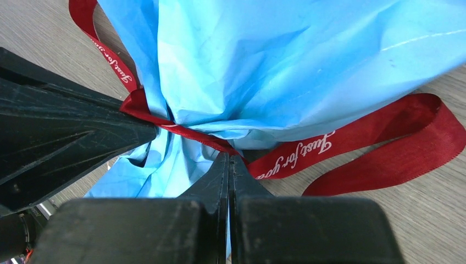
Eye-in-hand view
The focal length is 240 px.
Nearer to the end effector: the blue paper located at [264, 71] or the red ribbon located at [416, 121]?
The blue paper.

